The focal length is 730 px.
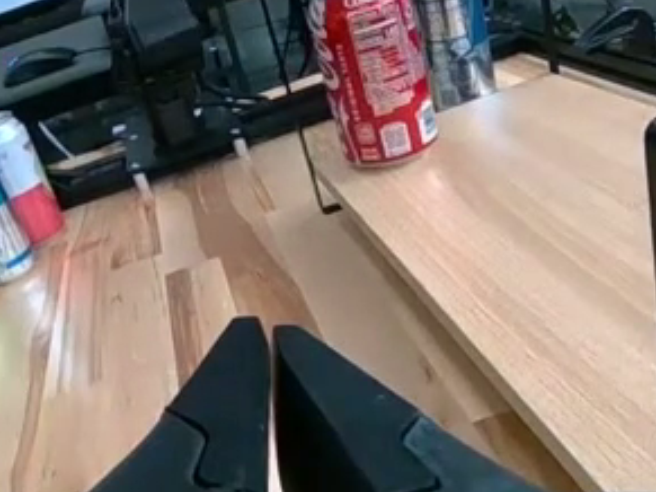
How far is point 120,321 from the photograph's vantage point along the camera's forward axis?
0.502m

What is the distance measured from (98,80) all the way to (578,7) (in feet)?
9.285

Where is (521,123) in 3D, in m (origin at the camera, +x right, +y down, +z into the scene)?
(0.128, -0.083, 0.517)

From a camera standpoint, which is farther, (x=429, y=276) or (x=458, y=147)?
(x=458, y=147)

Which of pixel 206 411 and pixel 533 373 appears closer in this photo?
pixel 206 411

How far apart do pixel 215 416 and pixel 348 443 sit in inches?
0.53

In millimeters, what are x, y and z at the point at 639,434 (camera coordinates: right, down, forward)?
(102, 63, 264)

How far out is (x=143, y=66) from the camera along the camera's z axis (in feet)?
2.234

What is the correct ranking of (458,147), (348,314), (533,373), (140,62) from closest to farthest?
(533,373)
(348,314)
(458,147)
(140,62)

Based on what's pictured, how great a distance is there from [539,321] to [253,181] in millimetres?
382

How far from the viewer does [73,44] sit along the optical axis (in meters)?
1.166

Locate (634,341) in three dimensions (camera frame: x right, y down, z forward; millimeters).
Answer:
(116, 37, 304)

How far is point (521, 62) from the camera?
766 millimetres

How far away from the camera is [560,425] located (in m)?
0.274

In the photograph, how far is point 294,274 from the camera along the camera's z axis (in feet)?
1.656

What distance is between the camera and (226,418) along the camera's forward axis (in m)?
0.072

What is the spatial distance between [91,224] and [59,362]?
227 millimetres

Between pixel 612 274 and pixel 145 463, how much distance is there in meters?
0.315

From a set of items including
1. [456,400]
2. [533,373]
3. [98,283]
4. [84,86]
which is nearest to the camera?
[533,373]

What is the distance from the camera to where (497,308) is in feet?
1.126

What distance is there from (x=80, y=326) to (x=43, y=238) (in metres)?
0.173

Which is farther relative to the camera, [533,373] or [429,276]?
[429,276]

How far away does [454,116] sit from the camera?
558 millimetres
